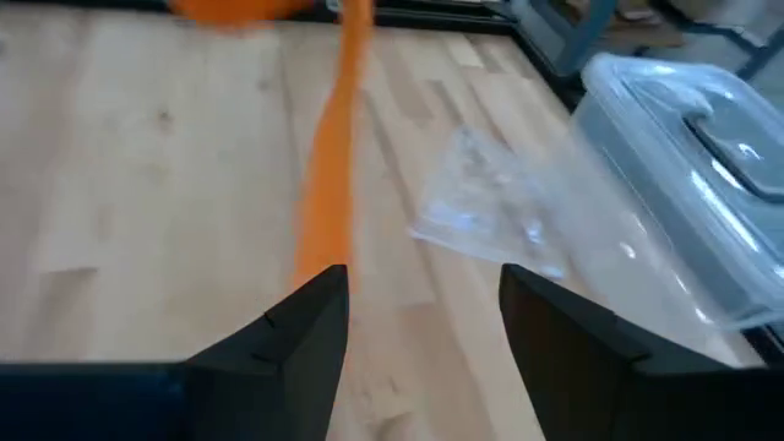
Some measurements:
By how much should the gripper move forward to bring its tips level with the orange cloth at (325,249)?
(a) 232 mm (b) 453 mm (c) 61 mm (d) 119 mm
a

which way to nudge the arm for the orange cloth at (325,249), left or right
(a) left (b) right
a

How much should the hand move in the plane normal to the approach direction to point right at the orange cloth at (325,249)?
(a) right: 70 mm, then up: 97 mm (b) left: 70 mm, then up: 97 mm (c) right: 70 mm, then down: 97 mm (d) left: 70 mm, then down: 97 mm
d

